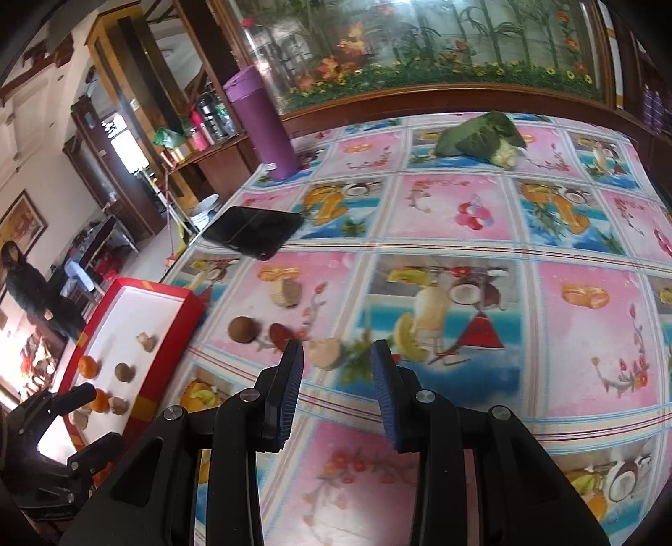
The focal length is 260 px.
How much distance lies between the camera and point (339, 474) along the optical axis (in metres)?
0.124

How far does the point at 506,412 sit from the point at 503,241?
0.590 feet

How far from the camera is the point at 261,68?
1.021 metres

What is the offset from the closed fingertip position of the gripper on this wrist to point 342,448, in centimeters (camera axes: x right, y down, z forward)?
(0.4, 6.7, 0.6)

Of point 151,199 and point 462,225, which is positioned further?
point 151,199

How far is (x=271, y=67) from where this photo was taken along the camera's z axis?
101.5 cm

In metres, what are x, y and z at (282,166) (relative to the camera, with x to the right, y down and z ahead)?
(-0.093, -0.203, 0.421)

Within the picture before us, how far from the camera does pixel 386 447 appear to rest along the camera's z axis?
0.128 m

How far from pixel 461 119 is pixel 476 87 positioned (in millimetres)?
721

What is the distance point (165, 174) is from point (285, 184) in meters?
1.995

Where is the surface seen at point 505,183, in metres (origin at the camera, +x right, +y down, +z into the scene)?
(0.205, -0.117, 0.245)

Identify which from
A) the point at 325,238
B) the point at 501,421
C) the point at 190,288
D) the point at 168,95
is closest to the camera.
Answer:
the point at 501,421

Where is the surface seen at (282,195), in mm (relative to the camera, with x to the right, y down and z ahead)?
(-83, -136, 393)

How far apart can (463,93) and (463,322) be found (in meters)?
1.091

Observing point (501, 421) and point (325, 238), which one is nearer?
point (501, 421)

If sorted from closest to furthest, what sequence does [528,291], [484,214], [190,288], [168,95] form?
1. [528,291]
2. [484,214]
3. [190,288]
4. [168,95]

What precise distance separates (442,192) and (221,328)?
0.923ft

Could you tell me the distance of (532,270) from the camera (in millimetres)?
165

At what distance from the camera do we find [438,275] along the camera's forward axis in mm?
197

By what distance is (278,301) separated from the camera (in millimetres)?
217

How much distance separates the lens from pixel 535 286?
0.155m

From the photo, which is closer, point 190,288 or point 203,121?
point 190,288

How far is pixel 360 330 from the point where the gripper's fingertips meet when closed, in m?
0.063

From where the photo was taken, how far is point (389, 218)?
0.264 metres

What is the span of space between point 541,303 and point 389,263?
0.134m

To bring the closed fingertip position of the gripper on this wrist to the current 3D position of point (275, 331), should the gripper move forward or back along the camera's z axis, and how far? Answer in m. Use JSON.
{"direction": "forward", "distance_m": 0.068}

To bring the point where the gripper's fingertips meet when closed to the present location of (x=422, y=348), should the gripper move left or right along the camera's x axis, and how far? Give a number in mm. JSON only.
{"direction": "right", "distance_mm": 59}
